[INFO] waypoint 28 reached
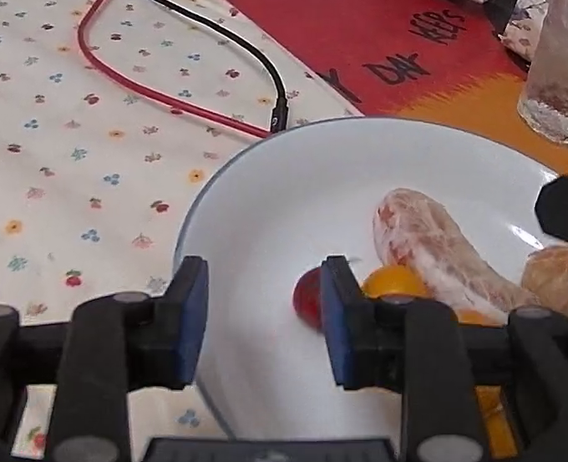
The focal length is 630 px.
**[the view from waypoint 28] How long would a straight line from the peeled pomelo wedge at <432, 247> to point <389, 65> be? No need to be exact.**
About 207mm

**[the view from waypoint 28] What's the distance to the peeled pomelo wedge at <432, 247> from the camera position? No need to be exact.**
About 250mm

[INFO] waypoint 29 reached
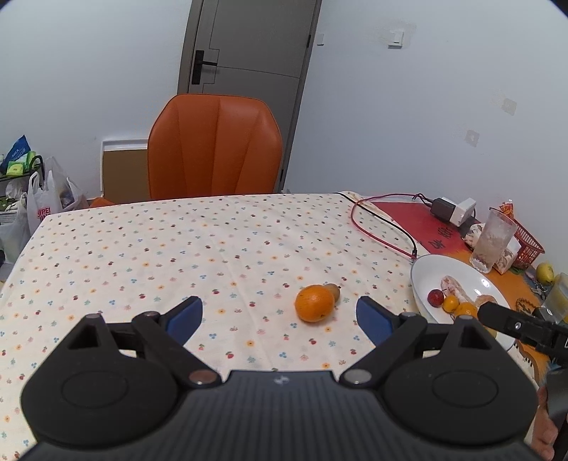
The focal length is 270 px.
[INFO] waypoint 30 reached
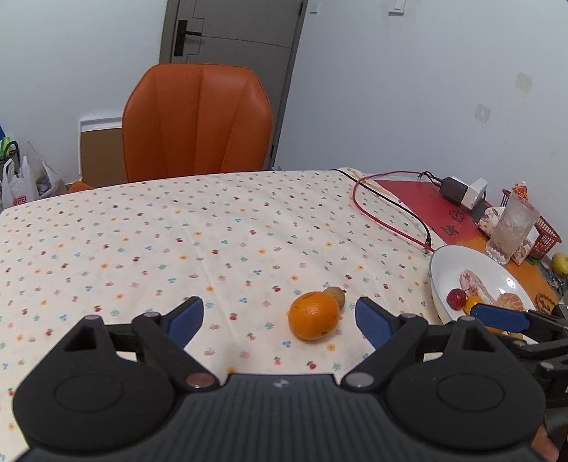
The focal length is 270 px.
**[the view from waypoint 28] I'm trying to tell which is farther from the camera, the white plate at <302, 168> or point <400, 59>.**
Point <400, 59>

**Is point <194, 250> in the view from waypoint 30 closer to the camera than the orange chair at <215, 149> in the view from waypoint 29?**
Yep

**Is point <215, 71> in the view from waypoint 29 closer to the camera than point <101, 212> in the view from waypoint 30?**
Nope

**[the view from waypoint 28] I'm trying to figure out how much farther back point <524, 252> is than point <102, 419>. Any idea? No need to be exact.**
About 207mm

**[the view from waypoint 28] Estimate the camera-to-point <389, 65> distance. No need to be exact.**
About 417mm

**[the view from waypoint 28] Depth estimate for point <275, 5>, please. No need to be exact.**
About 450mm

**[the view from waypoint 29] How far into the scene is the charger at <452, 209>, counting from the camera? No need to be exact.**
About 590mm

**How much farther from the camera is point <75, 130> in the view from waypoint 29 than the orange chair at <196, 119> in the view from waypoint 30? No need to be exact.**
421mm

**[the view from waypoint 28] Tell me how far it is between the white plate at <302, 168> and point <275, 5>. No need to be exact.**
About 232mm

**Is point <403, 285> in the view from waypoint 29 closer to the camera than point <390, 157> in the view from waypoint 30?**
Yep

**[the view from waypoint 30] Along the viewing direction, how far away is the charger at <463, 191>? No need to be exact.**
About 541mm

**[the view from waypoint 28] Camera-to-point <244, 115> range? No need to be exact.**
About 336mm

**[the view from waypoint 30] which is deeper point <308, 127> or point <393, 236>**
Point <308, 127>

